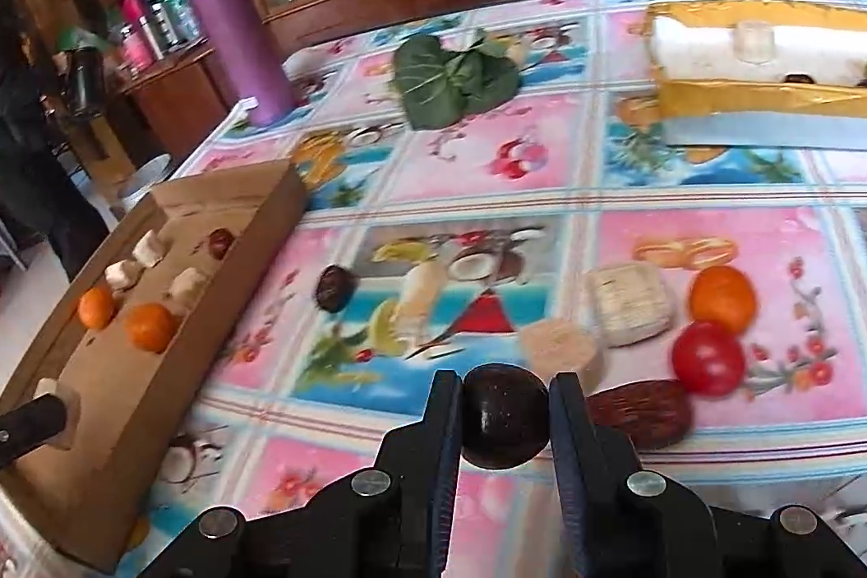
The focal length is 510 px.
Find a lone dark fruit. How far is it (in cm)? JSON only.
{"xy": [333, 288], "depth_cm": 26.7}
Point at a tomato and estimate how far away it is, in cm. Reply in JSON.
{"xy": [707, 358], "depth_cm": 17.4}
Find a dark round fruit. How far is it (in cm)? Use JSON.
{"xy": [505, 415], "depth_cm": 11.2}
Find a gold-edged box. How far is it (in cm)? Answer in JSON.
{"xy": [837, 99], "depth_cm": 23.8}
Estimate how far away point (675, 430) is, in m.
0.164
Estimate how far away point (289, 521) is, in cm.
7.1
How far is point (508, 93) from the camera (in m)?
0.403
